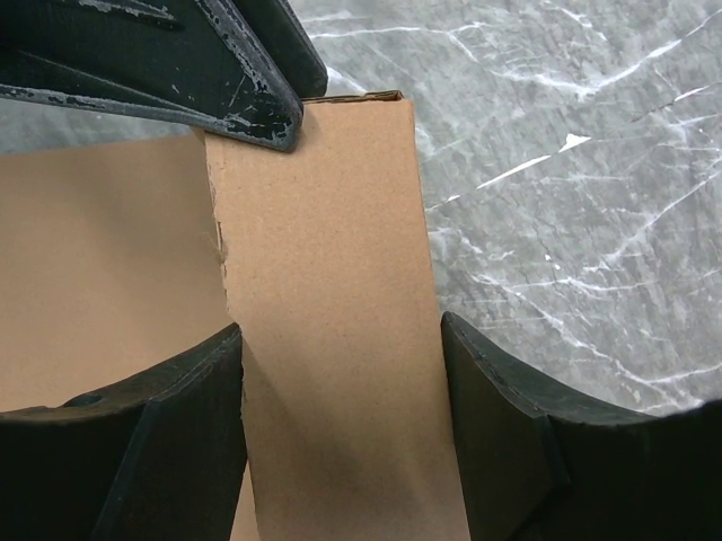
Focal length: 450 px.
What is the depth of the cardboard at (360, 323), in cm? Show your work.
True size ≈ 5.4 cm
Endpoints: (245, 339), (437, 314)
Apparent size = √((437 − 245)² + (339 − 314)²) = 194 px
Distance = focal length × true size ÷ apparent size = 450 × 5.4 ÷ 194 = 12.5 cm
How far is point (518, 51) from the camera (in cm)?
32.6
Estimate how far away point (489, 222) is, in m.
0.322
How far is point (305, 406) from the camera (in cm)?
12.0
